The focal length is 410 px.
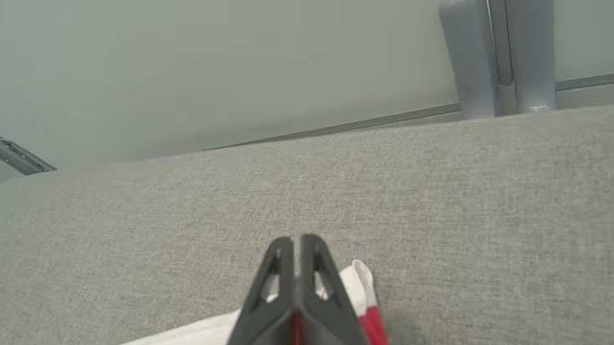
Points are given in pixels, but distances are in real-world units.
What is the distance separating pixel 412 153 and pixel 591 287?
88 mm

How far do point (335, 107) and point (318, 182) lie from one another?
0.400 m

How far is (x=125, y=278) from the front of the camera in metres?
0.215

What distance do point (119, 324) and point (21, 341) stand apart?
83 millimetres

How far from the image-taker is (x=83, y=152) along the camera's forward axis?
0.813 metres

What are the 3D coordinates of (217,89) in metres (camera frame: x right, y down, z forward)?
(-0.132, -0.120, 0.605)

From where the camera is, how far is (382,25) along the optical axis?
475 mm

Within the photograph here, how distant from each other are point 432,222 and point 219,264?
9.9cm

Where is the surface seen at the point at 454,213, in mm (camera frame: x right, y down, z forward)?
(56, 16, 158)

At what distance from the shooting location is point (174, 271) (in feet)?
0.662

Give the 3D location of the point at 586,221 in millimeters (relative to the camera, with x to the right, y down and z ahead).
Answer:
(91, 16, 136)

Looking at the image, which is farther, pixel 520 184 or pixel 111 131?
pixel 111 131

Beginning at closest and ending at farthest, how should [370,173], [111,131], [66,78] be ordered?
[370,173], [66,78], [111,131]

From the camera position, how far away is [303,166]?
216mm

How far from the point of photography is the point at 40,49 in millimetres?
608

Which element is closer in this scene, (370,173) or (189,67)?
(370,173)

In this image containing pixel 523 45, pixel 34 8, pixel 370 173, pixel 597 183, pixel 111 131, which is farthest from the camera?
pixel 111 131

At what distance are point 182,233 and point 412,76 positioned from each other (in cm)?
39.0

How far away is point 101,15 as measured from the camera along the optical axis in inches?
21.26

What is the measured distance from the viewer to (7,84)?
686mm

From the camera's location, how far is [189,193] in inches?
9.59

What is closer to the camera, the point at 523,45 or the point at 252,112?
the point at 523,45

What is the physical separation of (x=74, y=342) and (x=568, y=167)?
243 millimetres
